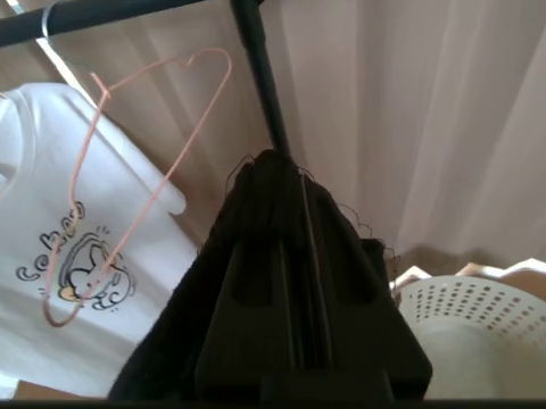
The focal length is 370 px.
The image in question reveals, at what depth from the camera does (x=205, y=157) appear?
786 mm

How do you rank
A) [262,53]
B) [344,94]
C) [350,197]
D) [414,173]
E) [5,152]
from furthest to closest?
[350,197] > [414,173] > [344,94] > [5,152] > [262,53]

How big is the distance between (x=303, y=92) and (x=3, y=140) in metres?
0.47

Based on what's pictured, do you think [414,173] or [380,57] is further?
[414,173]

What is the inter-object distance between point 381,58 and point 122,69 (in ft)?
1.50

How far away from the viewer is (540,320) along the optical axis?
97.9cm

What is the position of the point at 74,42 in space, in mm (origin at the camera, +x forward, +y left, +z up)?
(585, 319, 261)

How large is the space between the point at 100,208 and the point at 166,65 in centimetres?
29.9

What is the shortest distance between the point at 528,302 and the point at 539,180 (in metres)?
0.33

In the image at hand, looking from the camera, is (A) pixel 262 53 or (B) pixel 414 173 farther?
(B) pixel 414 173

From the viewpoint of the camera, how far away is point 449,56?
62.4cm

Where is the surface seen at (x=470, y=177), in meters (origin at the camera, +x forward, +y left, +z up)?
(0.895, -0.470, 0.064)

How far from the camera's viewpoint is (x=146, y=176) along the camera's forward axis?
2.403 ft

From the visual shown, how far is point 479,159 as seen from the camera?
84.3 centimetres

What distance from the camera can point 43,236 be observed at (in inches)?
23.28

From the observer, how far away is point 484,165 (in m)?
0.85

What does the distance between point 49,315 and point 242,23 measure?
62.5 cm

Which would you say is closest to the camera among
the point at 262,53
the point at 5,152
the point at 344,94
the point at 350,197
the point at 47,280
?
the point at 262,53

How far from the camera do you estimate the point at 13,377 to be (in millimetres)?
597

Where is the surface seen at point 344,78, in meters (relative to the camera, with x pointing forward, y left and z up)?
(0.695, -0.133, 0.234)

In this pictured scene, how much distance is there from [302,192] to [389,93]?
2.182 feet

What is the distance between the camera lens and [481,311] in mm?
1122

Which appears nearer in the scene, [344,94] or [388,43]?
[388,43]
